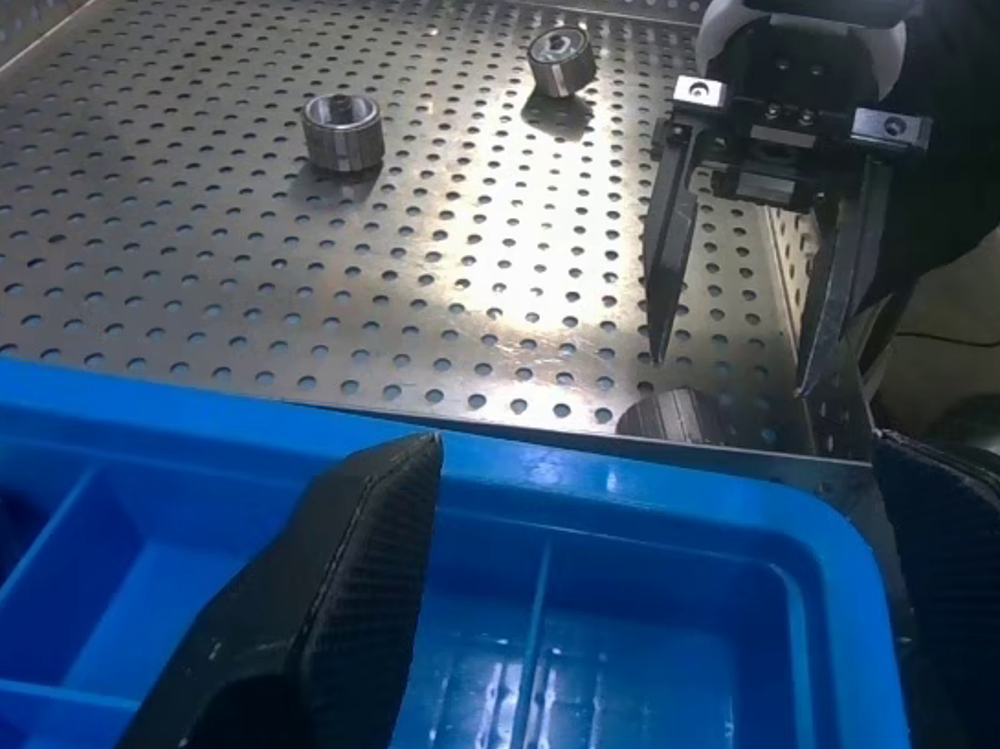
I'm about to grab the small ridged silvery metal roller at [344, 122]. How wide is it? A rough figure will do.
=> 4 centimeters
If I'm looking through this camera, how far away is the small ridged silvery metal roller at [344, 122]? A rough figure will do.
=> 35 centimeters
